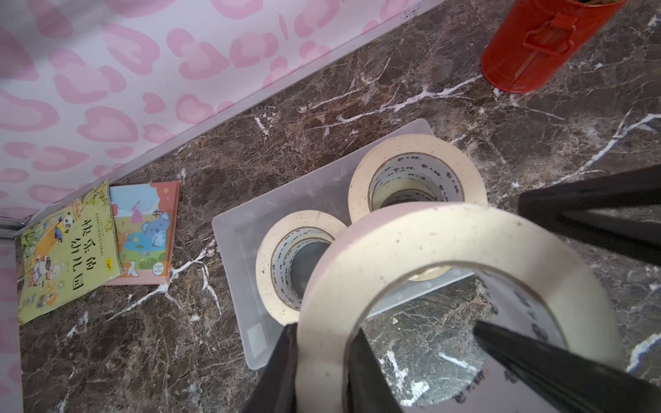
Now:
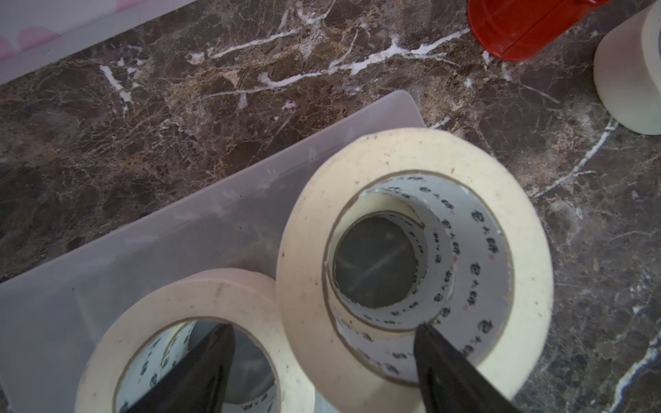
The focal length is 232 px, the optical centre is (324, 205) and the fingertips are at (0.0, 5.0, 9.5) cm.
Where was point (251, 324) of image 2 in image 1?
[332, 231]
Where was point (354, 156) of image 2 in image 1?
[383, 147]
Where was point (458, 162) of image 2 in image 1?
[435, 148]
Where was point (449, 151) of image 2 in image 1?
[430, 143]
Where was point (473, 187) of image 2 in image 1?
[443, 159]
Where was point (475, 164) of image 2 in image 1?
[446, 150]
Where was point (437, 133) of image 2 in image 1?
[426, 135]
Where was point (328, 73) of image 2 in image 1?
[379, 111]
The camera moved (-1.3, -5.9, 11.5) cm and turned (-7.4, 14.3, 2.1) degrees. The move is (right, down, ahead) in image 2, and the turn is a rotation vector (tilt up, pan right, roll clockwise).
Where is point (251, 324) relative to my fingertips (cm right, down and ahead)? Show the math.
Same point in image 1: (332, 231)
Lens distortion: small
With the camera's turn undone = (332, 231) rotated by (7.4, -14.3, -2.1) degrees = (274, 202)
Shift in y = 202 - 324 = -122 px
Pixels from centre = 202 - 205 = -3 px
Depth = (focal length × move down - pixels from centre × move ahead) / shift = (232 × (-5.9) - (-3) × 11.5) / (-122) = (-1368.8 - (-34.5)) / (-122) = -1334.3 / (-122) = 10.9 cm
Right of the camera ≈ -3.5 cm
Down from the camera ≈ 5.3 cm
Offset = (right, down, depth) - fingertips = (-3.5, 5.3, 10.9) - (0.0, 5.0, 9.5) = (-3.5, 0.3, 1.4) cm
Would closing now pinch that exact spot? maybe
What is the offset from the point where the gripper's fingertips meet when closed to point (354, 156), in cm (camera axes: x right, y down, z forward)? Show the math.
Same point in image 1: (383, 147)
Lens distortion: small, but non-square pixels can throw off triangulation
Depth ≈ 9.6 cm
Right of the camera = (x - centre x) × depth / focal length = (354 - 324) × 9.6 / 232 = 1.2 cm
Down from the camera = (y - centre y) × depth / focal length = (156 - 205) × 9.6 / 232 = -2.0 cm
Offset = (right, down, depth) - fingertips = (1.2, -2.0, 9.6) - (0.0, 5.0, 9.5) = (1.2, -7.0, 0.1) cm
Would closing now pinch that exact spot? no
